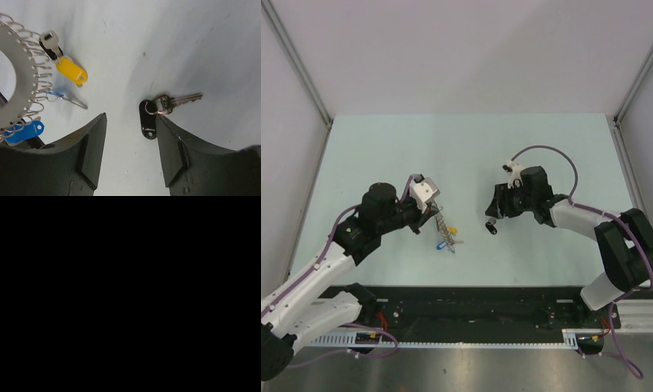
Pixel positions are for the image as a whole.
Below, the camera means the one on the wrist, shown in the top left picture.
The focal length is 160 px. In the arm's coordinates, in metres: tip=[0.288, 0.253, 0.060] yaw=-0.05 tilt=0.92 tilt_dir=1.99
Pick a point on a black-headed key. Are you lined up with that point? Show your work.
Black-headed key: at (148, 120)
Spot straight below the gripper: (149, 110)
Error right in the picture ≈ -0.001 m
Error up in the picture ≈ -0.012 m
Picture right, in the arm's axes = (cos(yaw), sin(yaw)) = (cos(-0.05), sin(-0.05)) = (0.999, -0.050)
Picture up, in the arm's axes = (-sin(yaw), cos(yaw)) = (0.050, 0.999)
Move = error right × picture right + error up × picture up = -0.001 × (0.999, -0.050) + (-0.012) × (0.050, 0.999) = (-0.002, -0.012) m
Goal = tip + move = (0.288, 0.253) + (-0.002, -0.012) = (0.286, 0.241) m
Distance to move = √((-0.002)² + (-0.012)²) = 0.012 m
Lined up (within 0.02 m)? 0.012 < 0.02, so yes
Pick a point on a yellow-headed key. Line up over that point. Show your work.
Yellow-headed key: at (71, 71)
Spot straight below the gripper: (149, 110)
Error right in the picture ≈ -0.116 m
Error up in the picture ≈ 0.047 m
Picture right, in the arm's axes = (cos(yaw), sin(yaw)) = (cos(-0.05), sin(-0.05)) = (0.999, -0.050)
Picture up, in the arm's axes = (-sin(yaw), cos(yaw)) = (0.050, 0.999)
Move = error right × picture right + error up × picture up = -0.116 × (0.999, -0.050) + 0.047 × (0.050, 0.999) = (-0.114, 0.053) m
Goal = tip + move = (0.288, 0.253) + (-0.114, 0.053) = (0.174, 0.306) m
Distance to move = √((-0.114)² + 0.053²) = 0.126 m
Lined up before moving (within 0.02 m)? 0.126 ≥ 0.02, so no
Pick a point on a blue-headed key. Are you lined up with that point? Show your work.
Blue-headed key: at (25, 131)
Spot straight below the gripper: (149, 110)
Error right in the picture ≈ -0.159 m
Error up in the picture ≈ -0.034 m
Picture right, in the arm's axes = (cos(yaw), sin(yaw)) = (cos(-0.05), sin(-0.05)) = (0.999, -0.050)
Picture up, in the arm's axes = (-sin(yaw), cos(yaw)) = (0.050, 0.999)
Move = error right × picture right + error up × picture up = -0.159 × (0.999, -0.050) + (-0.034) × (0.050, 0.999) = (-0.161, -0.026) m
Goal = tip + move = (0.288, 0.253) + (-0.161, -0.026) = (0.127, 0.227) m
Distance to move = √((-0.161)² + (-0.026)²) = 0.163 m
Lined up (within 0.02 m)? 0.163 ≥ 0.02, so no
